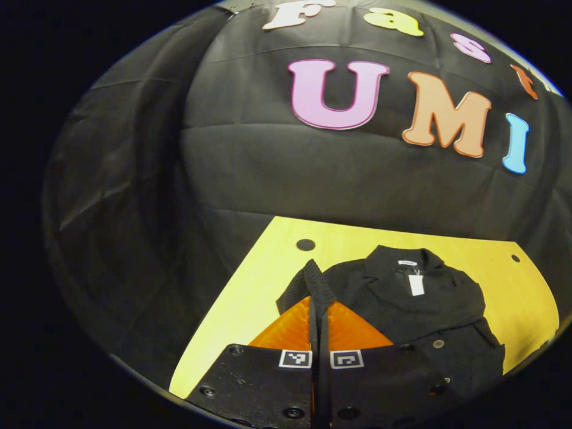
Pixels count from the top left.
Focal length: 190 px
* **deeper of point (410,263) and point (265,200):** Point (265,200)
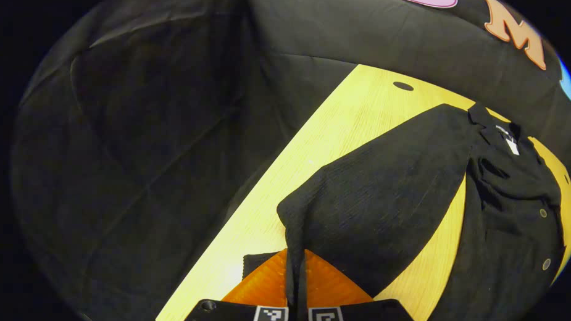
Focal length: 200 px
* **deeper of point (163,79) and point (265,56):** Point (265,56)
